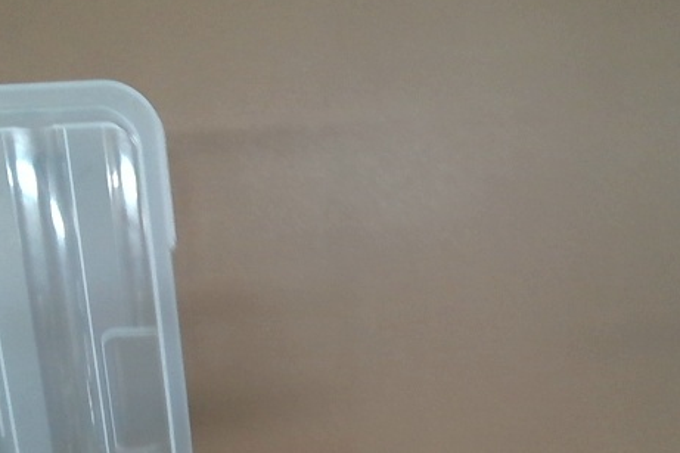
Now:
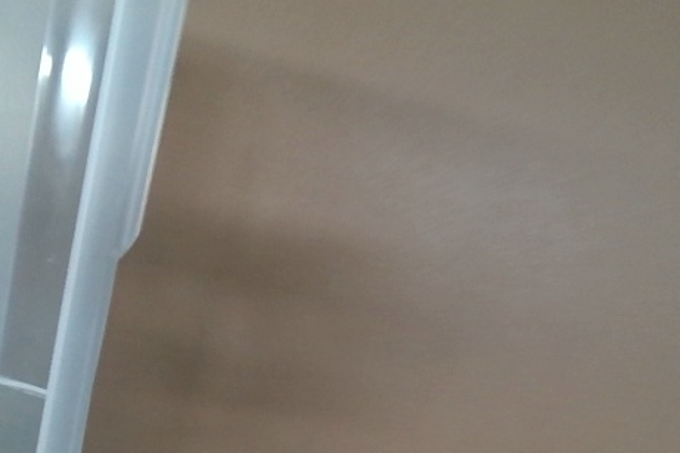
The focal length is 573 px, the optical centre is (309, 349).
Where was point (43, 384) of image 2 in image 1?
[151, 327]
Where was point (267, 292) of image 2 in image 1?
[228, 269]
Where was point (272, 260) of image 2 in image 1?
[223, 249]
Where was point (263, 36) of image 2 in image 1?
[171, 119]
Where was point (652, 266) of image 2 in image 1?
[440, 174]
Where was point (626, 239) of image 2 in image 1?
[420, 164]
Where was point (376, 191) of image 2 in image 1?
[270, 186]
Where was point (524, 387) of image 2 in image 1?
[398, 270]
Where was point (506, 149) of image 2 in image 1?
[334, 137]
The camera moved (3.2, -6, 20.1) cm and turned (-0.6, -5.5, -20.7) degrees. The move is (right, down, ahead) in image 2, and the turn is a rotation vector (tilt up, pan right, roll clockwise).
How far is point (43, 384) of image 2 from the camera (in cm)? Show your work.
Same point in image 1: (151, 327)
Lens distortion: small
Corrected for the turn = (151, 327) rotated by (0.6, 5.5, 20.7) degrees = (226, 278)
Shift in x = 226 − 43 = 183 px
Pixels from centre = 226 − 309 = -83 px
Depth = (focal length × move right − pixels from centre × move ahead) ÷ shift = (573 × 3.2 − (-83) × 20.1) ÷ 183 = (1833.6 − (-1668.3)) ÷ 183 = 3501.9 ÷ 183 = 19.1 cm
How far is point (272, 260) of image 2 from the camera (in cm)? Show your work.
Same point in image 1: (223, 249)
Lens distortion: small
Corrected for the turn = (223, 249) rotated by (0.6, 5.5, 20.7) degrees = (319, 230)
Shift in x = 319 − 272 = 47 px
Pixels from centre = 319 − 309 = 10 px
Depth = (focal length × move right − pixels from centre × move ahead) ÷ shift = (573 × 3.2 − 10 × 20.1) ÷ 47 = (1833.6 − 201) ÷ 47 = 1632.6 ÷ 47 = 34.7 cm
